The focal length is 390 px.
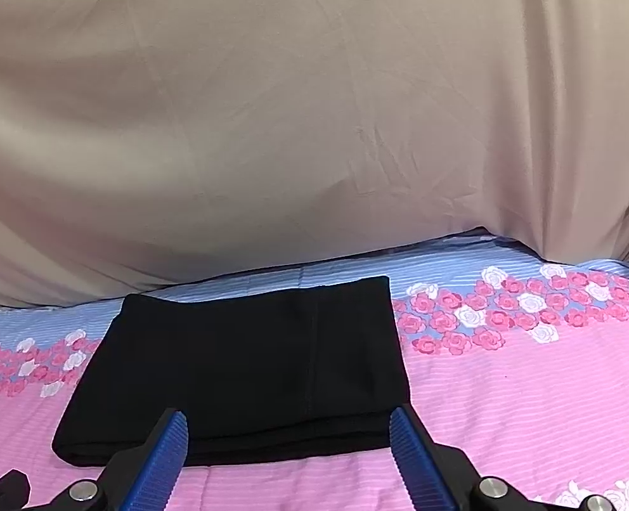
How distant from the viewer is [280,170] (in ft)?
1.160

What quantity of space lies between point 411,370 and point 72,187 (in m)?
0.368

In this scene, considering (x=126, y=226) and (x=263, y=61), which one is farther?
(x=126, y=226)

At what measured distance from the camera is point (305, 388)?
0.779 ft

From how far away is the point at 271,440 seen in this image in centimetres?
21.1

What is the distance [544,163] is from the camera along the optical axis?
1.086 ft

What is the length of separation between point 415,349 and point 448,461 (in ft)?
0.683

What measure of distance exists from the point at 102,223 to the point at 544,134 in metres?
0.460

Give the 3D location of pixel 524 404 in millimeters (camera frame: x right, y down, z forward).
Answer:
(140, 91, 214)

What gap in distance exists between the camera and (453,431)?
21.2cm

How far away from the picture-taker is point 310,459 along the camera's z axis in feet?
0.701

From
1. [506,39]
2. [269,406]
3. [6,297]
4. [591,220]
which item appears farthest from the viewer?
[6,297]

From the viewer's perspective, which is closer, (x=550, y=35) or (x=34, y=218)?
(x=550, y=35)

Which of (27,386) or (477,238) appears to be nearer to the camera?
(27,386)

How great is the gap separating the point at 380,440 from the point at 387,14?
0.322 m

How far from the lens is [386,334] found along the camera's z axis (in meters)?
0.276

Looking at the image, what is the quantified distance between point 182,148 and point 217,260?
4.92 inches

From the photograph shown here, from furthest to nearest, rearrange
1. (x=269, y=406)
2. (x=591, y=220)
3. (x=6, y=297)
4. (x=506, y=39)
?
(x=6, y=297) → (x=591, y=220) → (x=506, y=39) → (x=269, y=406)

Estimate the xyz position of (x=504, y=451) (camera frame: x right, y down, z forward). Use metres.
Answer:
(0.117, 0.112, 0.191)

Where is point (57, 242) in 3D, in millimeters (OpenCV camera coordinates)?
(-303, -26, 391)

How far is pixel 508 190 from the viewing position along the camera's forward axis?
1.173ft

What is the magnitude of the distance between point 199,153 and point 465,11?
27.4 cm

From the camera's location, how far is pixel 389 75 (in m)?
0.306
